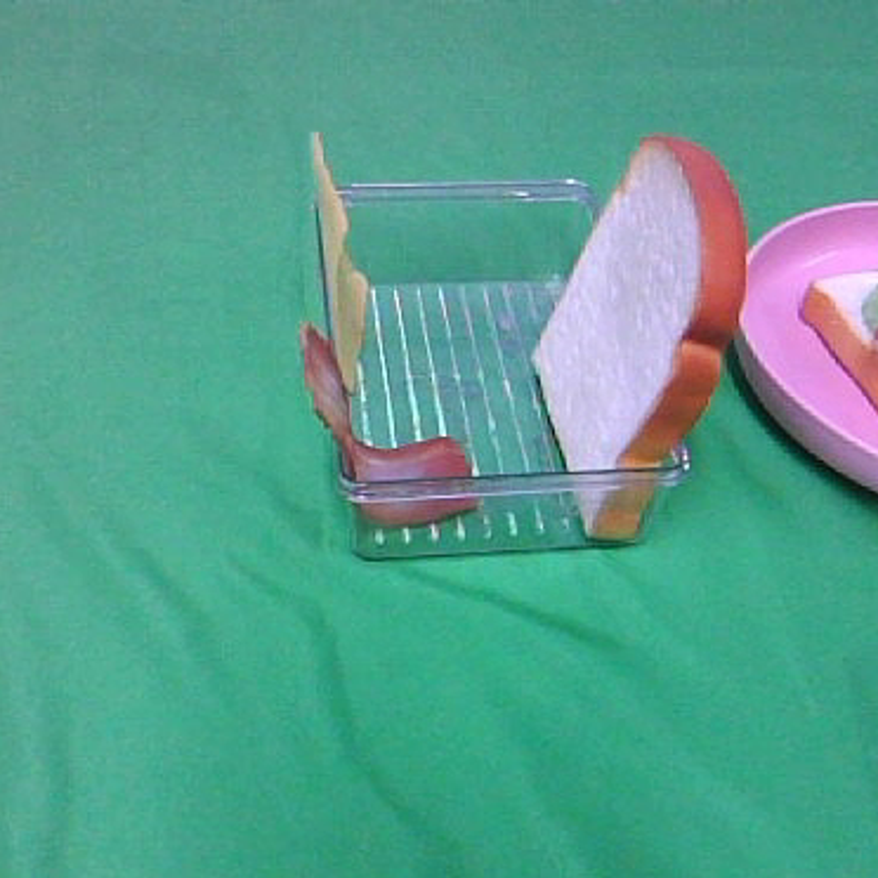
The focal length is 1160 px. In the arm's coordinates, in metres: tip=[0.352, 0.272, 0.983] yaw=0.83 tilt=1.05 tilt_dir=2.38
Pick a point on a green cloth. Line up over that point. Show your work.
Green cloth: at (489, 839)
Going straight down, the gripper lands: below the picture
Error right in the picture ~ 0.032 m
Error up in the picture ~ 0.110 m
Picture right, in the arm's axes = (cos(yaw), sin(yaw)) = (cos(0.83), sin(0.83)) = (0.675, 0.738)
Picture up, in the arm's axes = (-sin(yaw), cos(yaw)) = (-0.738, 0.675)
Move = error right * picture right + error up * picture up = 0.032 * (0.675, 0.738) + 0.110 * (-0.738, 0.675) = (-0.060, 0.098) m
New position = tip + move = (0.352, 0.272) + (-0.060, 0.098) = (0.292, 0.370) m
Distance to move = sqrt((-0.060)**2 + 0.098**2) = 0.115 m
Lined up before moving (within 0.02 m)? 0.115 >= 0.02, so no
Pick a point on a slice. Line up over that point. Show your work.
Slice: at (643, 324)
Going straight down, the gripper lands: below the picture
Error right in the picture ~ 0.086 m
Error up in the picture ~ 0.275 m
Picture right, in the arm's axes = (cos(yaw), sin(yaw)) = (cos(0.83), sin(0.83)) = (0.675, 0.738)
Picture up, in the arm's axes = (-sin(yaw), cos(yaw)) = (-0.738, 0.675)
Move = error right * picture right + error up * picture up = 0.086 * (0.675, 0.738) + 0.275 * (-0.738, 0.675) = (-0.145, 0.249) m
New position = tip + move = (0.352, 0.272) + (-0.145, 0.249) = (0.207, 0.521) m
Distance to move = sqrt((-0.145)**2 + 0.249**2) = 0.288 m
Lined up before moving (within 0.02 m)? 0.288 >= 0.02, so no
